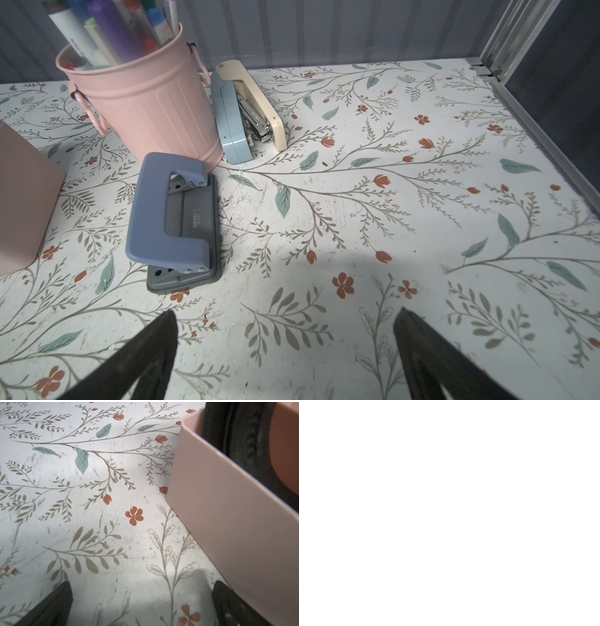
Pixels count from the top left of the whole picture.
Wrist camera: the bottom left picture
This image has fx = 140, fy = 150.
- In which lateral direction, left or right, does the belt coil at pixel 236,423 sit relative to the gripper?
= right
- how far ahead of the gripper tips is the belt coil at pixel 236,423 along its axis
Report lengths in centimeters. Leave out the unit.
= 2.3
